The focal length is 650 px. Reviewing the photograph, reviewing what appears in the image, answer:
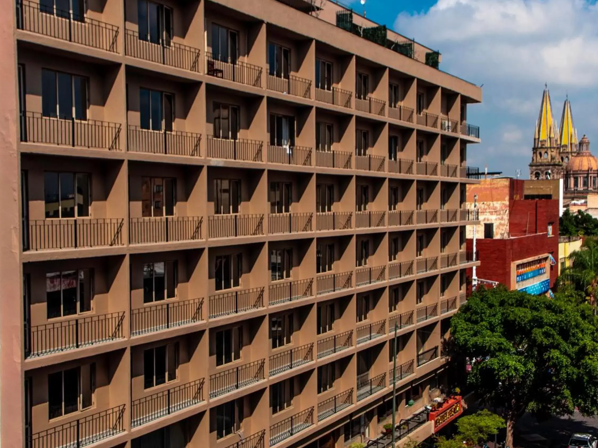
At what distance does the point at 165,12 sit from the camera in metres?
21.2

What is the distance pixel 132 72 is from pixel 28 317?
309 inches

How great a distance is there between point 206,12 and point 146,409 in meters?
13.5

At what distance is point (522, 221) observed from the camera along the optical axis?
6480 cm

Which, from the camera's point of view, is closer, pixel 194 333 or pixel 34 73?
pixel 34 73

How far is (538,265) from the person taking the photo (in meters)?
61.6

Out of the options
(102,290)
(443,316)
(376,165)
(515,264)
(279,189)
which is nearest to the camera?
(102,290)

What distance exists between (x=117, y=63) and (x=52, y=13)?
2103 mm

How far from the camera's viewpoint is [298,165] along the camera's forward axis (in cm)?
2623

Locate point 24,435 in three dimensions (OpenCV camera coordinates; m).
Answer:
(-7.03, 5.42, 16.29)

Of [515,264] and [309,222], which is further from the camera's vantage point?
[515,264]

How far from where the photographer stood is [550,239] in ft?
215

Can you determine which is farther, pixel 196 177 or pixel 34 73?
pixel 196 177

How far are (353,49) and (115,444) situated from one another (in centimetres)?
1987

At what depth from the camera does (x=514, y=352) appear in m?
36.5

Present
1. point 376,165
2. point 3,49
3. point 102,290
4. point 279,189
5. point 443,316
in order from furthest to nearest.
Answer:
point 443,316 > point 376,165 > point 279,189 > point 102,290 > point 3,49

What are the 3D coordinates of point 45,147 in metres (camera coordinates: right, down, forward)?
(-6.54, -1.98, 16.57)

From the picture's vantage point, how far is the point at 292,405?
2754 centimetres

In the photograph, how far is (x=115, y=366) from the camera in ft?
62.1

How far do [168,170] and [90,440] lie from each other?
863cm

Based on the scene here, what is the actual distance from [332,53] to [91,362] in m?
17.5

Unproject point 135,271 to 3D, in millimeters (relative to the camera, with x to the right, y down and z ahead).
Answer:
(-5124, 1480, 20101)

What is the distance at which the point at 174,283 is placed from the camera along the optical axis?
71.1 ft
